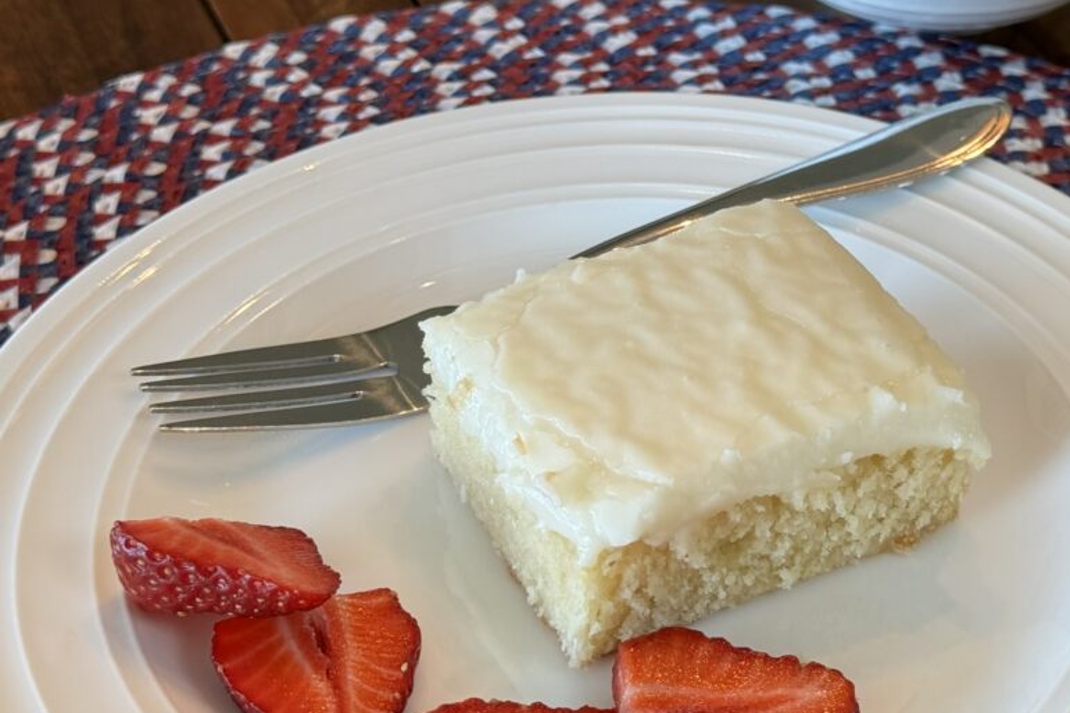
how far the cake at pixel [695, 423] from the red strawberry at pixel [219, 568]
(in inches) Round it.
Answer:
approx. 3 inches
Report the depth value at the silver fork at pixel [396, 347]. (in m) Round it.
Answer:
approx. 0.43 meters
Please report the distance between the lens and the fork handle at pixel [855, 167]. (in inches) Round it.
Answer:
approx. 18 inches
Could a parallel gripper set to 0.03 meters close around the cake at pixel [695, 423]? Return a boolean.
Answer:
false
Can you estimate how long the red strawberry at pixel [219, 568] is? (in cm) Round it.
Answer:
approx. 4 centimeters
